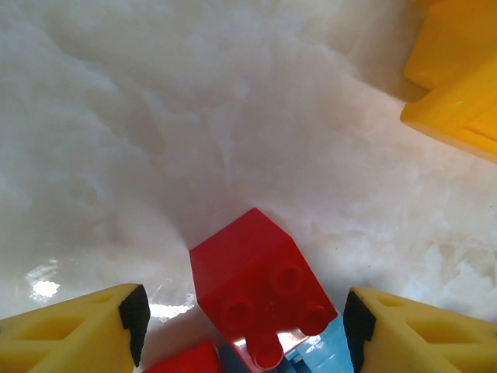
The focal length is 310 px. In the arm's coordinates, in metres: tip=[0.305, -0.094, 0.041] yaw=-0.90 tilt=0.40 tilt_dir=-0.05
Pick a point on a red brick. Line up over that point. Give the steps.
Red brick: pixel (256, 287)
Where the gripper would land: (246, 300)
Offset right in the picture ≈ 0.001 m
Offset up in the picture ≈ 0.007 m
Picture right, in the arm's axes = (cos(yaw), sin(yaw)) = (cos(-0.90), sin(-0.90)) = (0.622, -0.783)
Picture up, in the arm's axes = (-sin(yaw), cos(yaw)) = (0.783, 0.622)
Move = offset right × picture right + offset up × picture up = 0.001 × (0.622, -0.783) + 0.007 × (0.783, 0.622) = (0.006, 0.004) m
Goal = tip + move = (0.305, -0.094) + (0.006, 0.004) = (0.311, -0.090) m
Distance to move = √(0.006² + 0.004²) = 0.007 m
Lined up to begin with (within 0.02 m)? 0.007 < 0.02, so yes
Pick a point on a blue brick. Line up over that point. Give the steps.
Blue brick: pixel (326, 353)
Where the gripper would land: (246, 300)
Offset right in the picture ≈ 0.041 m
Offset up in the picture ≈ -0.040 m
Picture right, in the arm's axes = (cos(yaw), sin(yaw)) = (cos(-0.90), sin(-0.90)) = (0.622, -0.783)
Picture up, in the arm's axes = (-sin(yaw), cos(yaw)) = (0.783, 0.622)
Move = offset right × picture right + offset up × picture up = 0.041 × (0.622, -0.783) + (-0.040) × (0.783, 0.622) = (-0.006, -0.057) m
Goal = tip + move = (0.305, -0.094) + (-0.006, -0.057) = (0.299, -0.151) m
Distance to move = √((-0.006)² + (-0.057)²) = 0.057 m
Lined up to begin with (within 0.02 m)? 0.057 ≥ 0.02, so no
